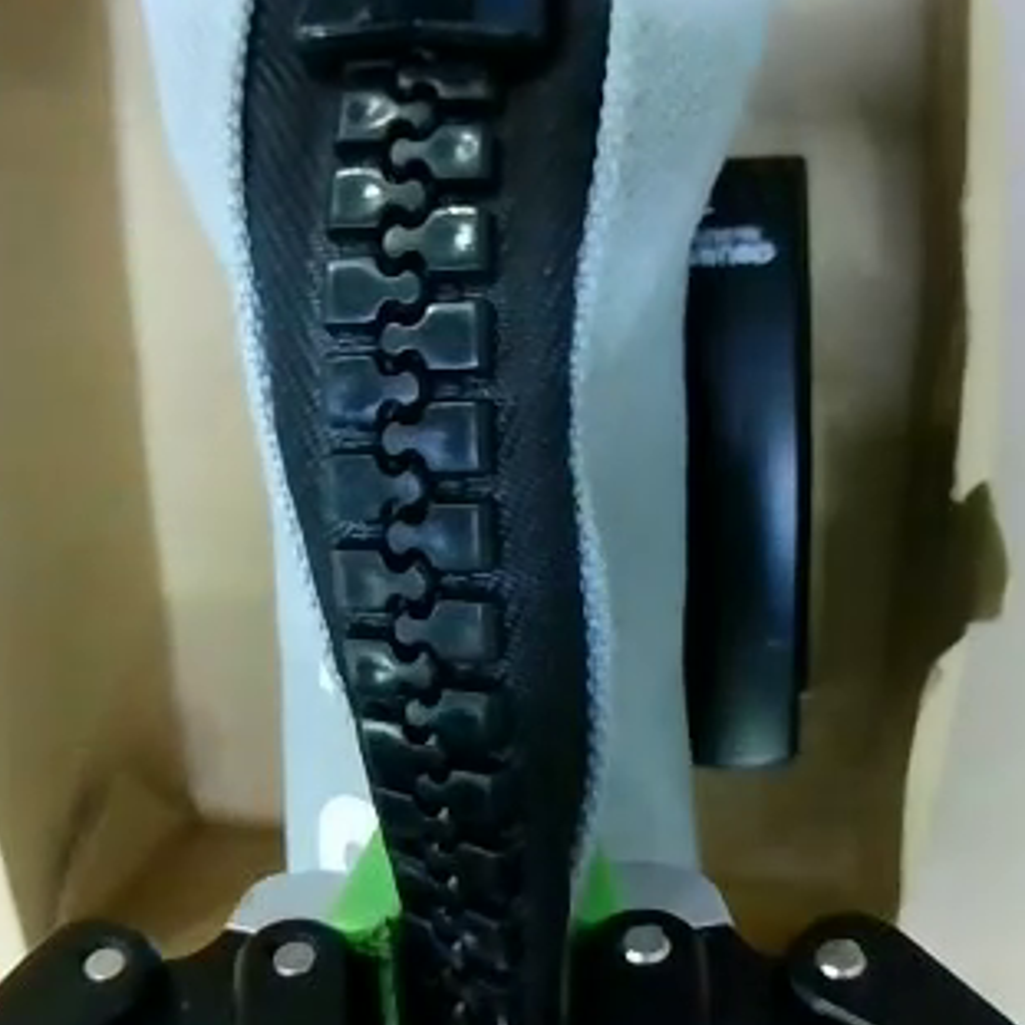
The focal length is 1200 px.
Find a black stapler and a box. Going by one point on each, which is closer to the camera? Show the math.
Black stapler: at (753, 472), depth ≈ 20.7 cm
Box: at (1, 555), depth ≈ 24.1 cm
Depths: 20.7 < 24.1
Answer: black stapler
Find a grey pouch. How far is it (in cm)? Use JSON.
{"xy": [690, 64], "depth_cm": 9.6}
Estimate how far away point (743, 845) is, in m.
0.289
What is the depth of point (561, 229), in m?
0.093
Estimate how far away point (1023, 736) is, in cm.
26.1
